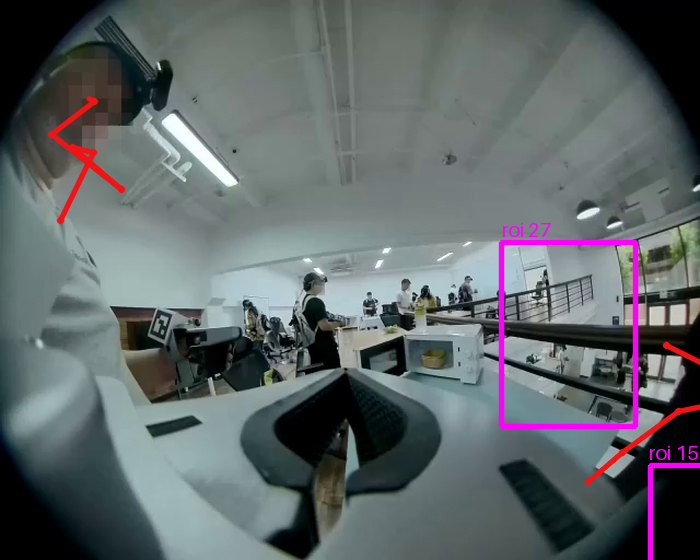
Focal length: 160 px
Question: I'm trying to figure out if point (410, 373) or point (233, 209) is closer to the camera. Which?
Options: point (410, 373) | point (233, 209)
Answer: point (410, 373)

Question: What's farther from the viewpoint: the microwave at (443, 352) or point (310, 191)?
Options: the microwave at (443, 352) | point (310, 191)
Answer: point (310, 191)

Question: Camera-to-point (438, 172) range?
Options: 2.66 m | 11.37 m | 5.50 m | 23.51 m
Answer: 2.66 m

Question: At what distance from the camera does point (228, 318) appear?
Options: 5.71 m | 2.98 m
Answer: 2.98 m

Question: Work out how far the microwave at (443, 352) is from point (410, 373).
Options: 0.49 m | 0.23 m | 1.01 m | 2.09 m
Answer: 0.23 m

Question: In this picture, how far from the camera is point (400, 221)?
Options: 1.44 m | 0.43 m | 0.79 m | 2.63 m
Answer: 2.63 m

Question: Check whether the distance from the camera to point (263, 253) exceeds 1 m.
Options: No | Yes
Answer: Yes

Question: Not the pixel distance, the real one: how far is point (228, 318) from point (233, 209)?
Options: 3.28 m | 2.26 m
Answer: 2.26 m

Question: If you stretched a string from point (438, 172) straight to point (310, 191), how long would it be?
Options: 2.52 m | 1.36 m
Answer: 2.52 m

